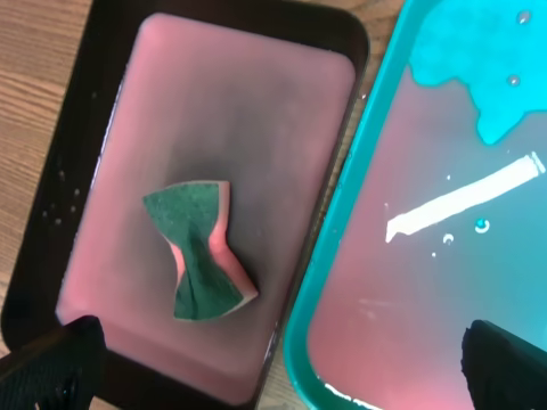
<question>Compute the depth of the spot at pixel (419, 121) in camera coordinates.</question>
<answer>234 mm.</answer>
<question>Tell me how far into the scene the spot at pixel (489, 286) sits, measured from the camera.</question>
<answer>221 mm.</answer>
<question>Where along the depth axis is the spot at pixel (284, 281), counting from the camera?</question>
<answer>249 mm.</answer>
<question>the depth at the spot at pixel (507, 123)?</question>
<answer>222 mm.</answer>
<question>camera to the spot at pixel (326, 144) distance pls</question>
<answer>247 mm.</answer>
<question>How much distance separates the camera from the spot at pixel (308, 242)?</question>
<answer>245 mm.</answer>
